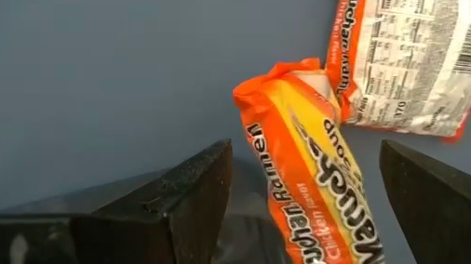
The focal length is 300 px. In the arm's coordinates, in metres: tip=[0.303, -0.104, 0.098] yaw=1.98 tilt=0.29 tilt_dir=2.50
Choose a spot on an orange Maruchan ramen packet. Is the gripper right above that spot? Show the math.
Orange Maruchan ramen packet: at (287, 102)
Where the gripper would land: (301, 145)
Error right in the image: about -0.004 m
Error up in the image: about 0.015 m
Image right, in the arm's axes = (cos(yaw), sin(yaw)) = (cos(1.98), sin(1.98)) = (-0.398, 0.917)
Image up, in the arm's axes = (-sin(yaw), cos(yaw)) = (-0.917, -0.398)
Move = error right * image right + error up * image up = -0.004 * (-0.398, 0.917) + 0.015 * (-0.917, -0.398) = (-0.012, -0.010) m
Goal = tip + move = (0.303, -0.104) + (-0.012, -0.010) = (0.291, -0.114) m
Length of the move = sqrt((-0.012)^2 + (-0.010)^2) = 0.016 m
Lined up (within 0.02 m)? 0.016 < 0.02, so yes
